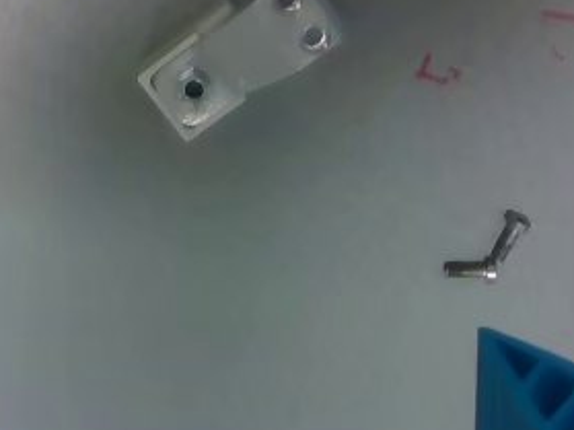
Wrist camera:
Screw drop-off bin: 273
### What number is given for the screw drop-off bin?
The screw drop-off bin is number 273.

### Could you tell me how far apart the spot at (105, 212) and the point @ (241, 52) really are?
The distance separating the spot at (105, 212) and the point @ (241, 52) is roughly 5.8cm.

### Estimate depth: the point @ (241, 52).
The camera sees the point @ (241, 52) at a depth of 28.8cm.

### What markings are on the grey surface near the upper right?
Red handwritten marks

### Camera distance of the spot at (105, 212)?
In camera coordinates, the spot at (105, 212) has a depth of 31.5cm.

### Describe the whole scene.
A smooth grey surface is seen from above, with a silver metal part with holes at the top edge and two small metal screws lying on the right. There are red handwritten marks near the upper right, and part of a blue object shows in the bottom right corner.

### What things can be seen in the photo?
A silver metal part with holes, two small screws, some red marks and part of a blue object can be seen on a grey surface.

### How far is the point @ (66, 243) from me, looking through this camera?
The point @ (66, 243) appears at a camera distance of 31.7cm.

